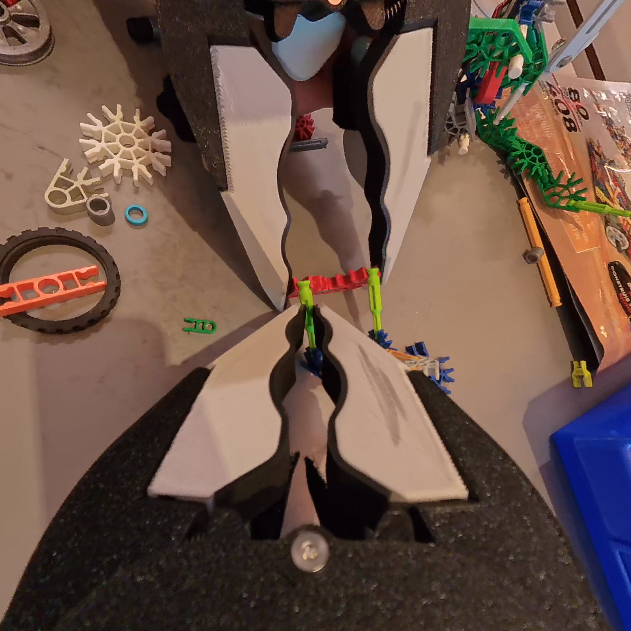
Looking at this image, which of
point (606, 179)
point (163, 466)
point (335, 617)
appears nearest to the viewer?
point (335, 617)

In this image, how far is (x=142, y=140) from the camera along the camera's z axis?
16.3 cm

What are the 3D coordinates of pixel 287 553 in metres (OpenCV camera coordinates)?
(-0.004, 0.038, 0.048)

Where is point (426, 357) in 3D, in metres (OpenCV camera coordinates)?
(0.060, 0.024, 0.176)

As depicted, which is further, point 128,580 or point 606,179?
point 606,179

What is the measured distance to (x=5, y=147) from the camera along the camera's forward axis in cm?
14.6

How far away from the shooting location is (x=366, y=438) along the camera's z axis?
73mm

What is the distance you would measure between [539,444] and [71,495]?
10.13 inches

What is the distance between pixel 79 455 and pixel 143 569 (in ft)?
0.355

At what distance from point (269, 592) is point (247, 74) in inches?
5.31

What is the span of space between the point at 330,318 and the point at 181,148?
12.6cm

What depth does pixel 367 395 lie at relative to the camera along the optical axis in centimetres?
8.6

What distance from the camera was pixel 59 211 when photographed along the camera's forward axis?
144 millimetres

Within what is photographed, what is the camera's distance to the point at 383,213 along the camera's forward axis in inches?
5.93

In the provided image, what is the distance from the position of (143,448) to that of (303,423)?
10.2 centimetres

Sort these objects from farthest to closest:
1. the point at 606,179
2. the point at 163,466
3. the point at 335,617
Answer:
the point at 606,179, the point at 163,466, the point at 335,617

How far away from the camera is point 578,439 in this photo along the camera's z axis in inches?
7.30

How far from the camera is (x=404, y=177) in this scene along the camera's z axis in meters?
0.146

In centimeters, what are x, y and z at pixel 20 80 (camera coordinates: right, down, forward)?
(-13.2, -10.4, 15.5)

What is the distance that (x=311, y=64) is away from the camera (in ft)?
0.453

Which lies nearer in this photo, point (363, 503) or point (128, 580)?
point (128, 580)

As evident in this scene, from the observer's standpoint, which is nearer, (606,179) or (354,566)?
(354,566)

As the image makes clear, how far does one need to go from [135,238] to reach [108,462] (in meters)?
0.119
